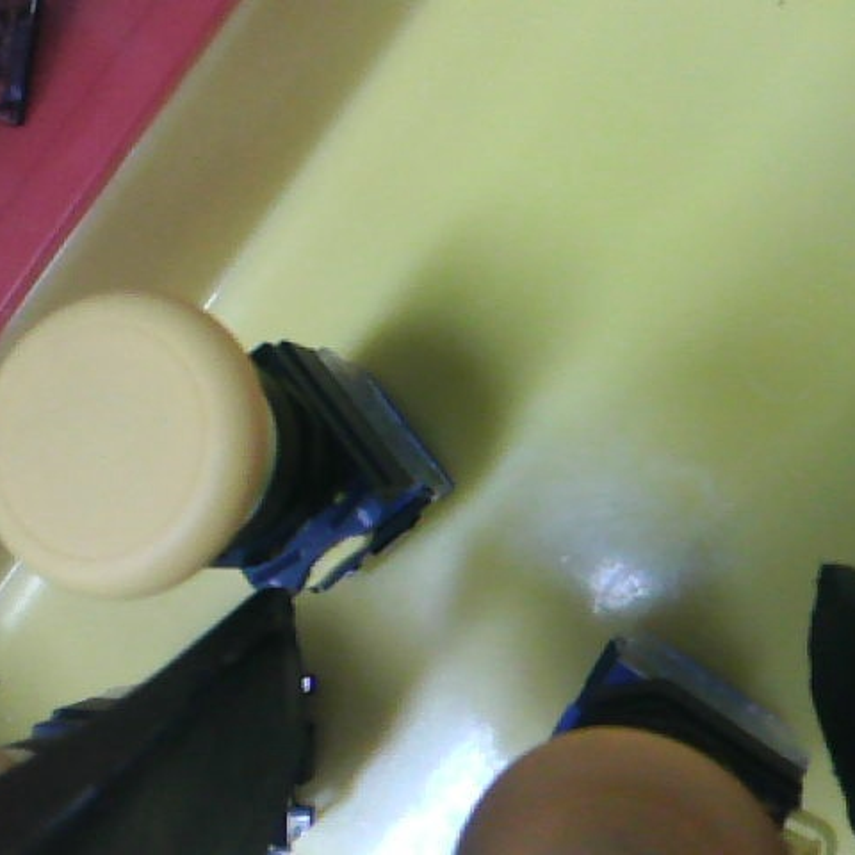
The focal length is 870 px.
Prompt: How far do the fingertips need to slide left or right to match up with the yellow tray located at x=749, y=234 in millimeters? A rough figure will do. Tell me briefly.
Response: Around 36 mm right.

Prompt: If the end effector travels 150 mm straight along where it's pointed, does it stop short of the yellow tray located at x=749, y=234? Reply YES or NO.
Response: NO.

Prompt: Up or down from the gripper's aim in the wrist cam: how far to the yellow tray located at x=749, y=234 in millimeters? A rough figure will do. Answer in a sentence.
Response: Offset is 42 mm up.

